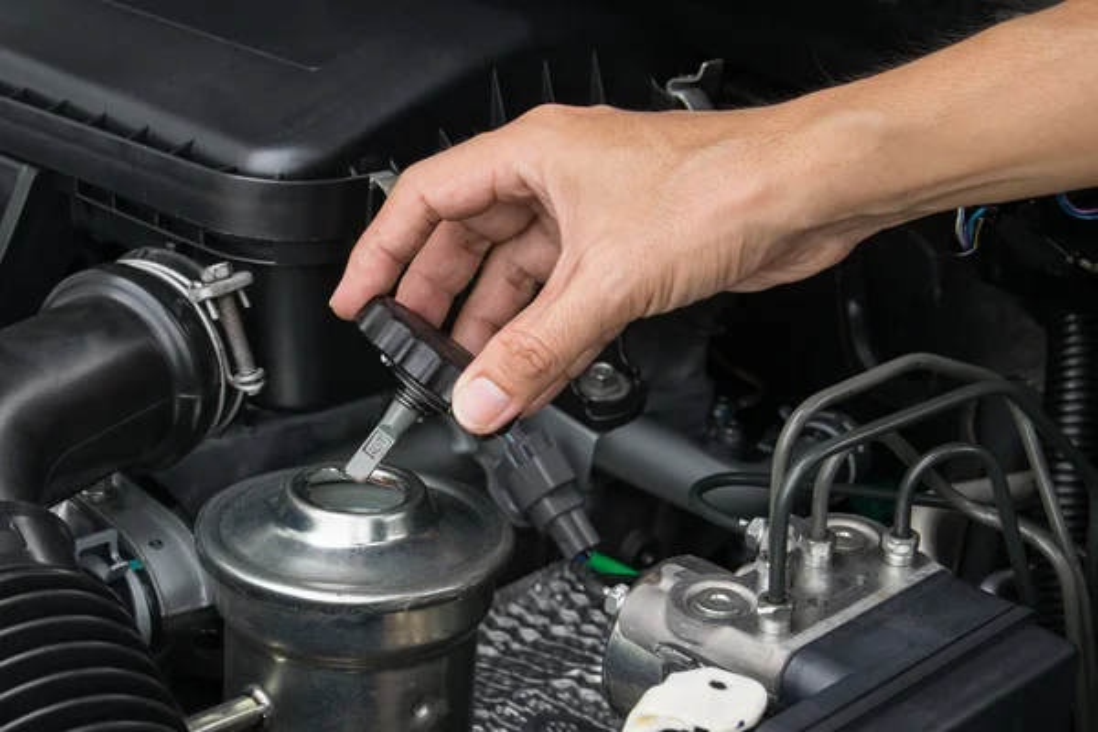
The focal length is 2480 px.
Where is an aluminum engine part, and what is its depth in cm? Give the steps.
Position in the image: (731, 613)
Edge pixels: (606, 657), (928, 559)
Span in the image = √((928 − 606)² + (657 − 559)²) = 337 px
True span ≈ 10.5 cm
Depth = focal length × true span ÷ span in the image = 2480 × 10.5 ÷ 337 = 77.3 cm
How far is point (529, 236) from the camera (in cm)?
90.5
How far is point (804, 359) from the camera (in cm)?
110.4
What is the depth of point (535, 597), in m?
1.01
